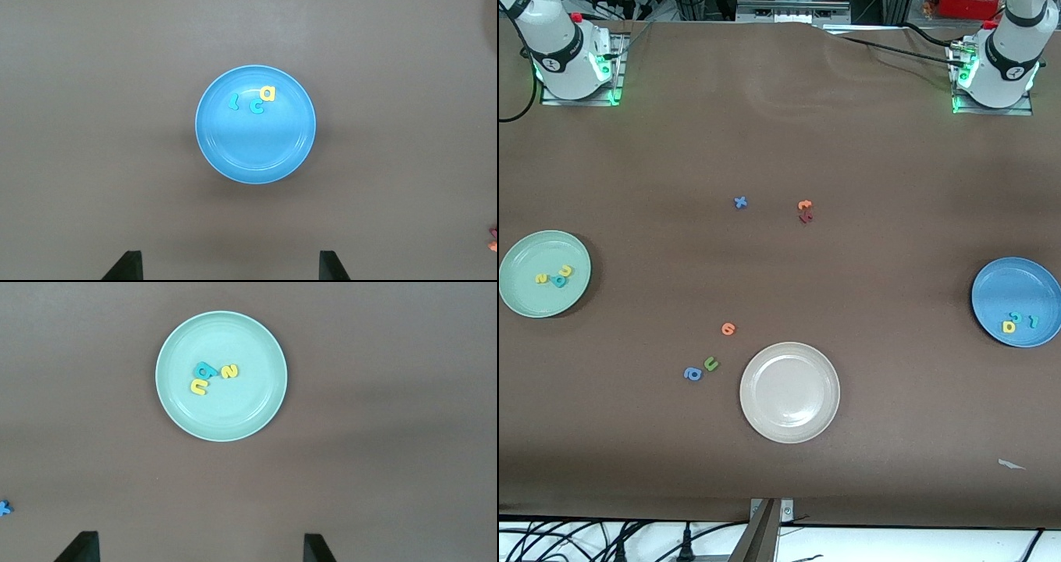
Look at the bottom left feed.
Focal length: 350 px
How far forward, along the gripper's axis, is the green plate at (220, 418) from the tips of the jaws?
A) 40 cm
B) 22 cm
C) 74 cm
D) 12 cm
A

